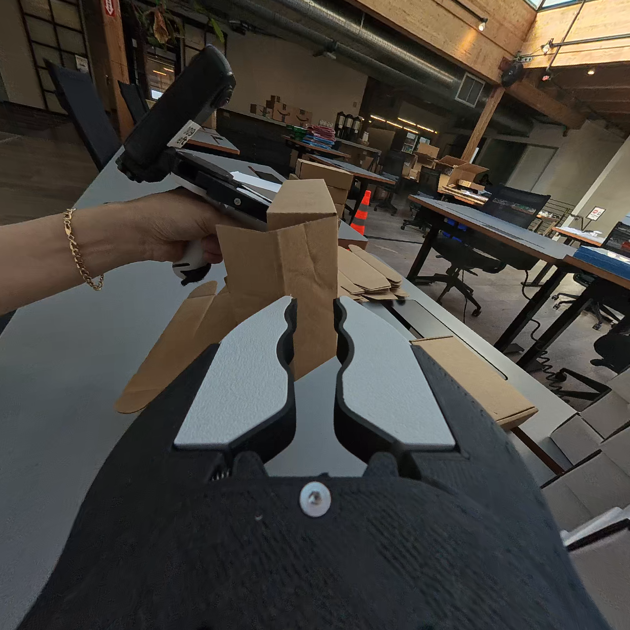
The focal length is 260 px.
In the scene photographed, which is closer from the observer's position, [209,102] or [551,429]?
[209,102]

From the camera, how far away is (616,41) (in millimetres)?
4211

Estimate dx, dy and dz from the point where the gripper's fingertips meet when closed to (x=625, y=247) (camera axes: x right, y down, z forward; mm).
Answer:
(3107, -666, 2497)

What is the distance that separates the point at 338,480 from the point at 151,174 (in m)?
0.292

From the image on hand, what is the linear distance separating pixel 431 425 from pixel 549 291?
2.129 meters

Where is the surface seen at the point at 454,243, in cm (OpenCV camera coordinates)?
(124.0, -63.4, 234.8)

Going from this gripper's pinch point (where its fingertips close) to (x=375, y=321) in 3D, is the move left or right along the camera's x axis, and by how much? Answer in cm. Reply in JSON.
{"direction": "right", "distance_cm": 2.4}

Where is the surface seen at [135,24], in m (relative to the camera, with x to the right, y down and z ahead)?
(-3.256, -5.251, 4.782)

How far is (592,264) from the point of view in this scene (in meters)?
1.215

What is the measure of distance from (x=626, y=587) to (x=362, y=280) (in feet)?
1.818

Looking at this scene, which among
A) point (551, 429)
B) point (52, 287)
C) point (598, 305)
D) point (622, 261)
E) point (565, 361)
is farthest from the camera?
point (598, 305)

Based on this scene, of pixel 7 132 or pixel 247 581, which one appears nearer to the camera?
pixel 247 581

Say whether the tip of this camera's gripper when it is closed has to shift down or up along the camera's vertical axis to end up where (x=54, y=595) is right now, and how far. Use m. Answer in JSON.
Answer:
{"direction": "down", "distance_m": 0.052}

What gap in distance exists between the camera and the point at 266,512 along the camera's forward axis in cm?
4.8

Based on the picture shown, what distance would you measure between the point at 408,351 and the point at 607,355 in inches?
80.02

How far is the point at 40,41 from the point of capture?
4721 millimetres

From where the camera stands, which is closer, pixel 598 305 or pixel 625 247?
pixel 625 247

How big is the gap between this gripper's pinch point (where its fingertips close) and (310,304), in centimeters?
2.3

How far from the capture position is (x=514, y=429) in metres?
0.377

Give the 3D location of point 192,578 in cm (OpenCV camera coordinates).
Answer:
(-1.9, 4.0, 4.1)

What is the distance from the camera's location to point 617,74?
14.986 feet

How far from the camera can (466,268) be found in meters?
2.330

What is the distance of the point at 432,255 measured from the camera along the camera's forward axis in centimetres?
364.1

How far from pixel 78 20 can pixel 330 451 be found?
8312 mm

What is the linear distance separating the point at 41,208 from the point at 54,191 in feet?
1.802

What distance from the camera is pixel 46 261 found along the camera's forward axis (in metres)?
0.228

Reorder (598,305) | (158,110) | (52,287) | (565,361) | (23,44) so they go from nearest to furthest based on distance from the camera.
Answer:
(158,110) < (52,287) < (565,361) < (598,305) < (23,44)
